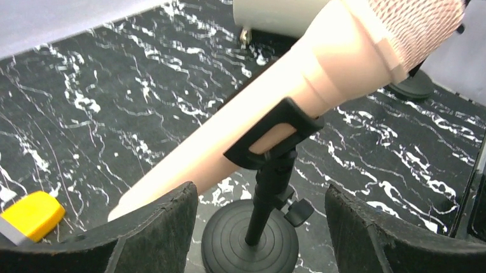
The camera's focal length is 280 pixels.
Q: To retreat from the small yellow block at pixel x=34, y=214, should a gripper at the image's centre head right or left in the picture?
a. left
b. right
A: b.
Q: Which direction, right or left, would the small yellow block at pixel x=34, y=214 travel in this view if relocated to the gripper's other side?
a. right
b. left
A: a.
